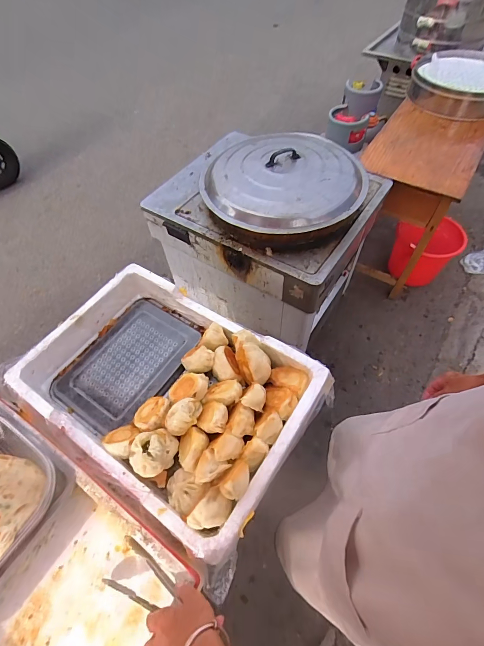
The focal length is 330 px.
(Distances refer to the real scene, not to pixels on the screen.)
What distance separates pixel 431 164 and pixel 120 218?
5.656 feet

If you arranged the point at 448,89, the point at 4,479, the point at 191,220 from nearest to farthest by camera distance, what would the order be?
the point at 4,479 → the point at 191,220 → the point at 448,89

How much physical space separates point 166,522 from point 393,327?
1.507 meters

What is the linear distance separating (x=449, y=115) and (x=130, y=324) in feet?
5.925

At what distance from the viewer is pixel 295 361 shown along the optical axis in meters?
0.709

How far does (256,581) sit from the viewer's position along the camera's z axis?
3.716 feet

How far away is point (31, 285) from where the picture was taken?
2.029 meters

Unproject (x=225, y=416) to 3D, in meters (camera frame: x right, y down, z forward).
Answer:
(-0.033, 0.185, 0.648)

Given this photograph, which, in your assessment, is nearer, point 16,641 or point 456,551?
point 456,551

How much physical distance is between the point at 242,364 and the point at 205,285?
2.450ft

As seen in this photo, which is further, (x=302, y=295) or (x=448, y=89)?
(x=448, y=89)

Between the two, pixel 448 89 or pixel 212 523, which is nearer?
pixel 212 523

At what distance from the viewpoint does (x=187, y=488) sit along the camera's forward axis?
1.972 ft

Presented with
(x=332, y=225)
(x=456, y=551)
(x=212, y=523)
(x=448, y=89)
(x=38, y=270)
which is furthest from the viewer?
(x=38, y=270)

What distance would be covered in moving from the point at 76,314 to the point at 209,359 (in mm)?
359

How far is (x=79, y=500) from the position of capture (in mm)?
671

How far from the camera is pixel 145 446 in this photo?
619mm

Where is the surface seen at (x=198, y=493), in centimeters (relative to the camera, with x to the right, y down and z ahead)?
(-8.1, 31.3, 60.2)

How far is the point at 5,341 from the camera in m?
1.809

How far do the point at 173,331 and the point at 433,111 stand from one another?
1.695m

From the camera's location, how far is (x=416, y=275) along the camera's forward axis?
1718mm

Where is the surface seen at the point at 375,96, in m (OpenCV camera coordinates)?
(0.756, -1.283, 1.848)

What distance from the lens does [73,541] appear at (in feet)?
2.067
